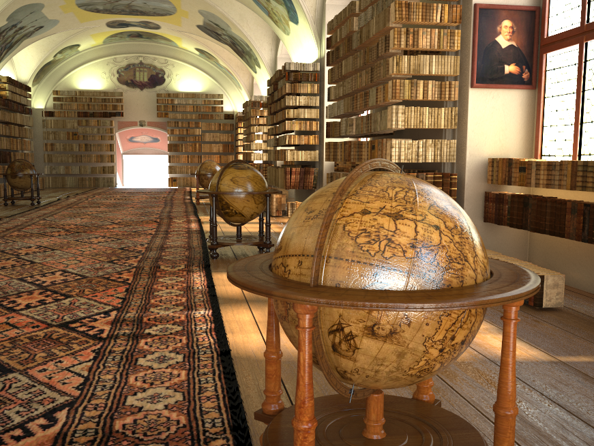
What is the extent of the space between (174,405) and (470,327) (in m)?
1.90

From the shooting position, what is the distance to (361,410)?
2.89 meters

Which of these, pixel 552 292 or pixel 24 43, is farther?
pixel 24 43

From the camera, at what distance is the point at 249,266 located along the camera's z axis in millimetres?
2569

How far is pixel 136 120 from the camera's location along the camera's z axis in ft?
103

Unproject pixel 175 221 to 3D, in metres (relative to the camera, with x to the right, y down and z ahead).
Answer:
(-2.74, -0.02, 13.59)

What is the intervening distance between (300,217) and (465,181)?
18.6 feet

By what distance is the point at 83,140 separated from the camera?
31079 millimetres

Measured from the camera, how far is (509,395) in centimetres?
227

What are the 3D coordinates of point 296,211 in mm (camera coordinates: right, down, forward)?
(-3, -46, 2496)

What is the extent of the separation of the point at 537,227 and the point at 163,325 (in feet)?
13.3

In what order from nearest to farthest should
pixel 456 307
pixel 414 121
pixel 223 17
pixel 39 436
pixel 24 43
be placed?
1. pixel 456 307
2. pixel 39 436
3. pixel 414 121
4. pixel 223 17
5. pixel 24 43

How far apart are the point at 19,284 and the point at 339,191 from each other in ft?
18.5

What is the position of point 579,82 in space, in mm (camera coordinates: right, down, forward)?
(3097, -1544, 6733)

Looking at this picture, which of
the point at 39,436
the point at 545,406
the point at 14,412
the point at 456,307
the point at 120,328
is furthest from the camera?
the point at 120,328

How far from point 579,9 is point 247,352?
17.7 ft

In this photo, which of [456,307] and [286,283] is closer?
[456,307]

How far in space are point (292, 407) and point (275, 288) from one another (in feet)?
3.40

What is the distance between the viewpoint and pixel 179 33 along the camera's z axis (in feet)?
91.5

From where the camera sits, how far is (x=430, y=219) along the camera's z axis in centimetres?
223

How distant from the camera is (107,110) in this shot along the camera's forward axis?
99.9 ft

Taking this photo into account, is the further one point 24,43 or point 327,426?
point 24,43

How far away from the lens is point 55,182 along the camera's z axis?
2983 centimetres
